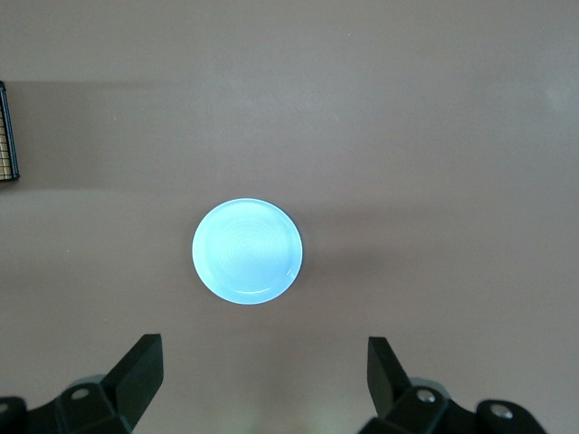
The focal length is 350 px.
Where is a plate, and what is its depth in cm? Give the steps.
Position in the image: (248, 253)
Opposite edges: (209, 213), (285, 289)
Span in pixels = sqrt((285 - 209)^2 + (289 - 213)^2) = 107 px
Physical span ≈ 18.4 cm
Distance = focal length * physical span / span in pixels = 350 * 18.4 / 107 = 60.2 cm
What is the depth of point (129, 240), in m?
0.600
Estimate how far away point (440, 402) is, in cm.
10.1
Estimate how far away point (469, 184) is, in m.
0.591
